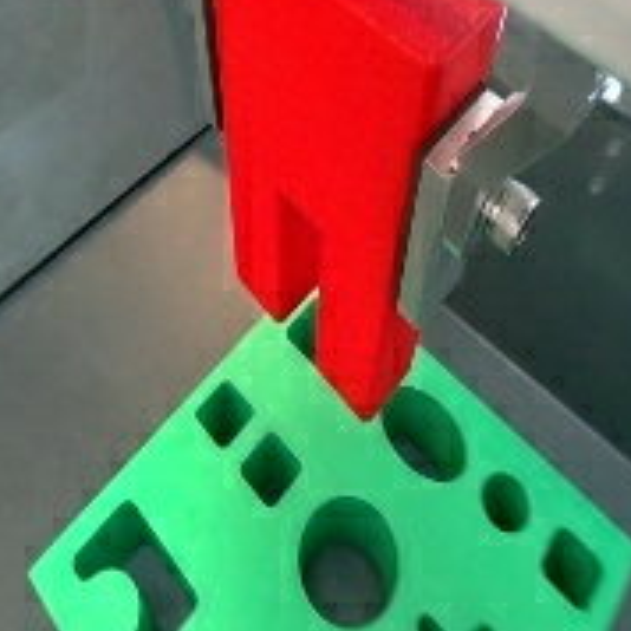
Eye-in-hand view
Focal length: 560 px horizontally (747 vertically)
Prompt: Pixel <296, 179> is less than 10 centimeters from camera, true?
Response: no

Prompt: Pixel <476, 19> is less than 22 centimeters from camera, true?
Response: yes

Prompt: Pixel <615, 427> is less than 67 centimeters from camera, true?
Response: yes

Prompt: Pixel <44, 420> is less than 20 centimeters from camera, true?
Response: no

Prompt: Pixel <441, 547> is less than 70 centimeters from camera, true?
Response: yes

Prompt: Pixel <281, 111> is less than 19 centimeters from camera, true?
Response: yes

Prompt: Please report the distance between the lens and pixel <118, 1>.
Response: It's about 48.3 centimeters away.

